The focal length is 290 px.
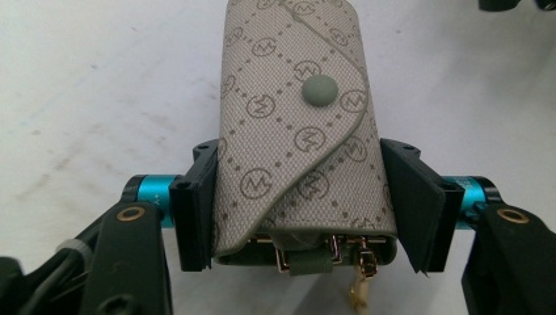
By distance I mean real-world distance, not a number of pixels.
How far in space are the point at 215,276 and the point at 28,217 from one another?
8.8 cm

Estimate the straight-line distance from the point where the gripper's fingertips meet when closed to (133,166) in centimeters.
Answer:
8.2

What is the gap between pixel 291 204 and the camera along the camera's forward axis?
71 mm

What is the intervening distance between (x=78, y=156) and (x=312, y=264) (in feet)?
0.41

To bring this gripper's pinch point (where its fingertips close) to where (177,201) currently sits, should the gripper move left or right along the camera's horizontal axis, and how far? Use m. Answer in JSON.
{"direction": "left", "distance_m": 0.034}

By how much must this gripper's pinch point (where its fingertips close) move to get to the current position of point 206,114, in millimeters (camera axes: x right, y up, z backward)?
(-47, 30, -37)

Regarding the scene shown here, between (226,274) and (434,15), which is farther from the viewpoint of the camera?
(434,15)

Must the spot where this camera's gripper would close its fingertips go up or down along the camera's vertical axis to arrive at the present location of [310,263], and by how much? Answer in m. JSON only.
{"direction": "down", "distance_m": 0.022}

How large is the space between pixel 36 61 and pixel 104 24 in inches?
1.85

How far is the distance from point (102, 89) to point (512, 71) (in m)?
0.24

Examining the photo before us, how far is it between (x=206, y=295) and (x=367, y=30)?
0.586 ft

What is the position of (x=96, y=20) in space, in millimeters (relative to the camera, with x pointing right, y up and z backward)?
(-124, 94, -193)

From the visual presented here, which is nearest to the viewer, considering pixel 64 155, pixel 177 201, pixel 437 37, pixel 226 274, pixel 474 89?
pixel 177 201

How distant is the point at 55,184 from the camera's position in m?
0.13

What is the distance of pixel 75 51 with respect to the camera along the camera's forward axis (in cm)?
17.7

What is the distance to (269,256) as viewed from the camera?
85 millimetres

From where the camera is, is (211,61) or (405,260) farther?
(211,61)

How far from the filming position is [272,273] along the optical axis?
11.0 centimetres

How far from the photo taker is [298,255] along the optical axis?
81 mm

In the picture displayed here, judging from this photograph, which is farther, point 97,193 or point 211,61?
point 211,61

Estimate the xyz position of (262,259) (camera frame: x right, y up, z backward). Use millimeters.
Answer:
(-5, -30, -85)

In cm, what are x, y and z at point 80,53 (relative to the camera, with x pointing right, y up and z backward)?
(-12.3, 6.5, -17.6)

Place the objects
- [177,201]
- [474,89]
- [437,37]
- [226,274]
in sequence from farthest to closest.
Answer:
[437,37], [474,89], [226,274], [177,201]

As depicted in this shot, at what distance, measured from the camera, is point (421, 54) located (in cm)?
17.4

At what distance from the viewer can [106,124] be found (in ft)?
0.48

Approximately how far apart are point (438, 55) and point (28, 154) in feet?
0.76

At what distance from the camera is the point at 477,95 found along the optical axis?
15.7 cm
